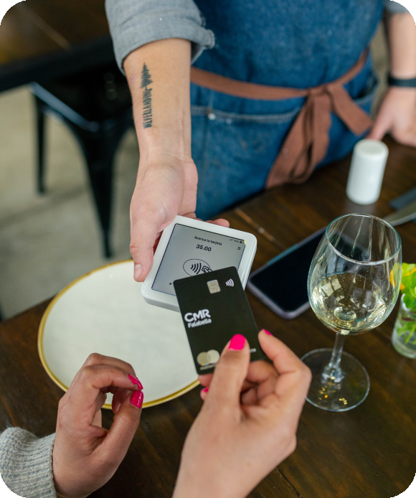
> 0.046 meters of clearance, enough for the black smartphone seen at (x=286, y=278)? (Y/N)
N
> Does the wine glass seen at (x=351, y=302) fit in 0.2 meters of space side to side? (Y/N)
Y
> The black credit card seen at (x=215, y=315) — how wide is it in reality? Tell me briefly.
The black credit card seen at (x=215, y=315) is approximately 0.062 meters in width.
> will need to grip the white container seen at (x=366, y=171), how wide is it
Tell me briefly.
Edge to edge, the white container seen at (x=366, y=171) spans 0.045 meters.
